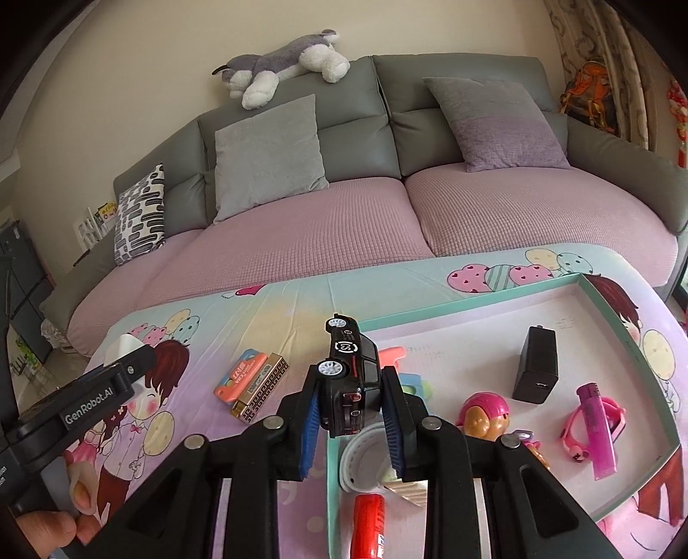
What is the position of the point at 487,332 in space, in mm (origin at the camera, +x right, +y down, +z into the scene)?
(140, 28, 239)

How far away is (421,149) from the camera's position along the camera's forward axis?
0.759 meters

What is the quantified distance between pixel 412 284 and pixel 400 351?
0.127m

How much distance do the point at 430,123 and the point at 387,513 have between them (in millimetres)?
980

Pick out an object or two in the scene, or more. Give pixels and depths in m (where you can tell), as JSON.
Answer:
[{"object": "teal-rimmed tray", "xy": [624, 331]}, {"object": "black toy car", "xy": [351, 385], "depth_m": 0.103}, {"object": "gold harmonica", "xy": [260, 387], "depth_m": 0.244}, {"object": "orange-and-blue case", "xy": [241, 374], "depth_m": 0.259}, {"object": "purple lighter", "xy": [598, 424]}, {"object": "black charger", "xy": [538, 372], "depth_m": 0.154}]

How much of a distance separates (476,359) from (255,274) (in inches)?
15.90

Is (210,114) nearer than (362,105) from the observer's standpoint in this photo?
No

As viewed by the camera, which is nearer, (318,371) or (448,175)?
(318,371)

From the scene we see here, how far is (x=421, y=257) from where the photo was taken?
1.415 ft

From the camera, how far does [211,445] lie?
68 millimetres

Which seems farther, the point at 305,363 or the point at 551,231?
the point at 551,231

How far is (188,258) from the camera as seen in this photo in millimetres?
636

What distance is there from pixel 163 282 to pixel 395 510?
0.715 m

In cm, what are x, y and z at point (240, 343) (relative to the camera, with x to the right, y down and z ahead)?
(-14.0, 5.2, 32.1)

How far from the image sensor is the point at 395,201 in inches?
24.07

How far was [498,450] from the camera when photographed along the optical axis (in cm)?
6.1

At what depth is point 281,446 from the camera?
0.233ft

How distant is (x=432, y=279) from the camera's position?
0.325 m
